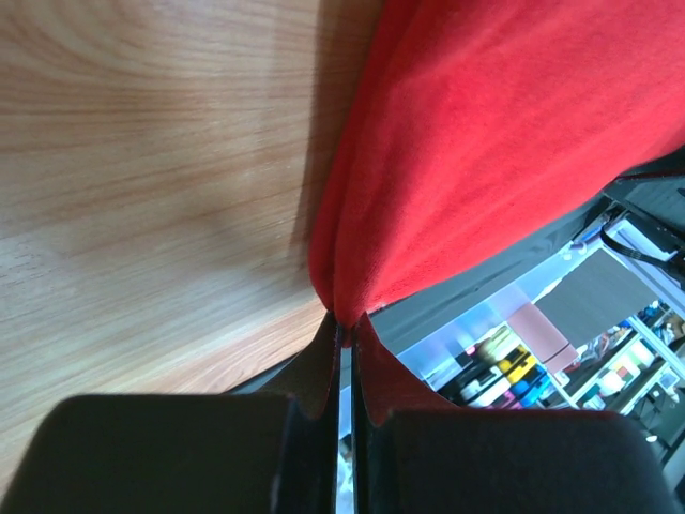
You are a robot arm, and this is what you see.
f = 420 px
In this picture, how far from the camera is the surface at (572, 75) (centimetres)? Leave out the unit.
Answer: 11.8
Estimate the distance between the camera and the surface at (214, 16). (Unit: centimetres) Leave out the unit.
Answer: 5.5
I'd like the distance from the camera to the surface at (167, 116). (Unit: centimetres) Leave out the unit.
Answer: 6.2
